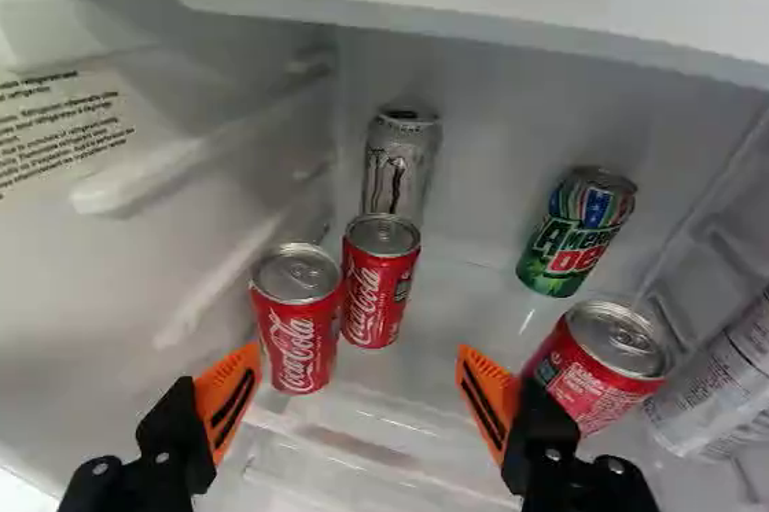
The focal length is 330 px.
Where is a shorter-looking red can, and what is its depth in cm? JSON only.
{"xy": [602, 360], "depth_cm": 16.9}
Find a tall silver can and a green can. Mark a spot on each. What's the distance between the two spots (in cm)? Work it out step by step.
Tall silver can: at (404, 137), depth ≈ 26.8 cm
Green can: at (593, 202), depth ≈ 27.8 cm
Gap across the image ≈ 17.1 cm
Depth gap = 27.8 − 26.8 = 1.0 cm
Distance = √(gap across the image² + depth gap²) = √(17.1² + 1.0²) = 17.1 cm
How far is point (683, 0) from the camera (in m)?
0.061
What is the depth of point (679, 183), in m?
0.303
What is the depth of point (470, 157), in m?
0.340
